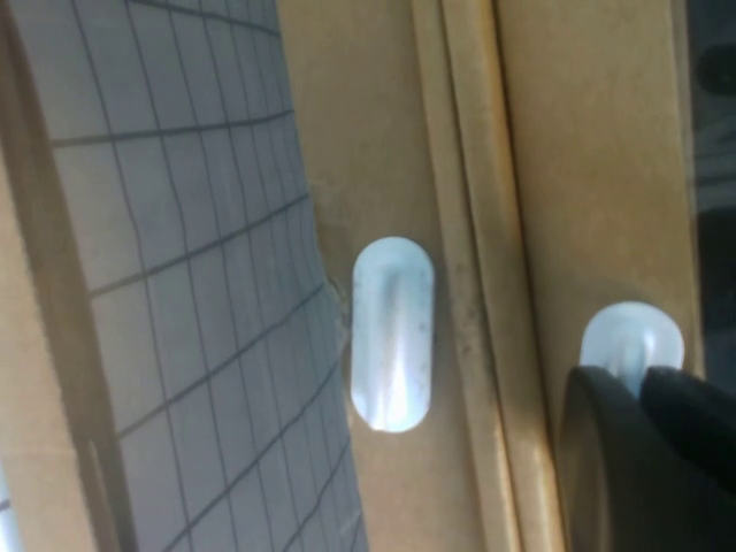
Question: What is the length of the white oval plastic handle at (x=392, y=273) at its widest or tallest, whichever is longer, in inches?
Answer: 1.6 in

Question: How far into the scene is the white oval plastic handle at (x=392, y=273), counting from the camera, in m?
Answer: 0.140 m

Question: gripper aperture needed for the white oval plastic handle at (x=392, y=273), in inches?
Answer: 0.7 in

